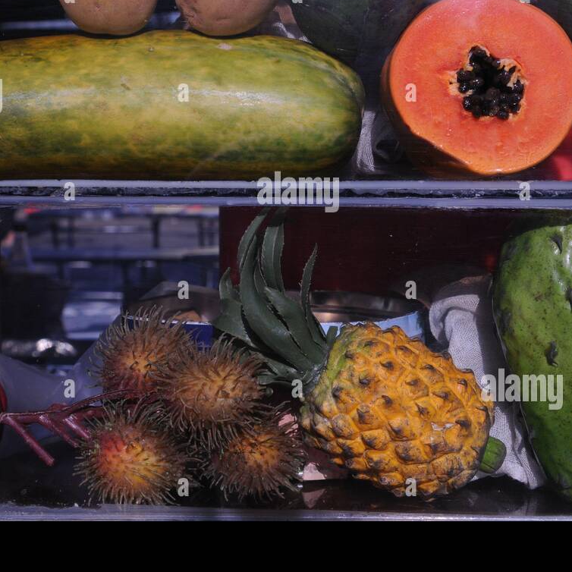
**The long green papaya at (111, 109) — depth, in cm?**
42 cm or so.

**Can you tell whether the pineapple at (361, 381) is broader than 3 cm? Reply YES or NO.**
YES

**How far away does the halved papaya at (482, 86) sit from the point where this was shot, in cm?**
Depth: 42 cm.

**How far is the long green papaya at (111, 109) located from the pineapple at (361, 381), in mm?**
I'd say 197 mm.

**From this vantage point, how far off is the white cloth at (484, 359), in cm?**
That's 47 cm.

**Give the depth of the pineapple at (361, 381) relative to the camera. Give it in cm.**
41 cm, roughly.

